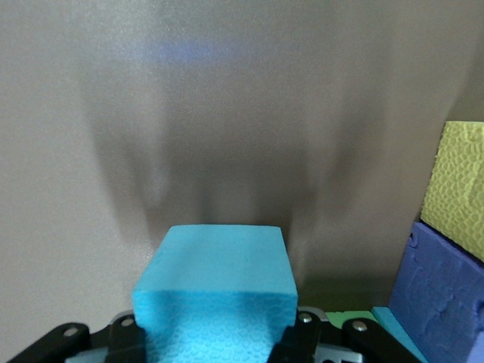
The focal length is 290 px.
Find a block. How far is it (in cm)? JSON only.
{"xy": [215, 294], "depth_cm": 10.0}
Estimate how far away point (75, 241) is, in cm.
15.6
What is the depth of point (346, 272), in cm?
18.1
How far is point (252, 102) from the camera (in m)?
0.143
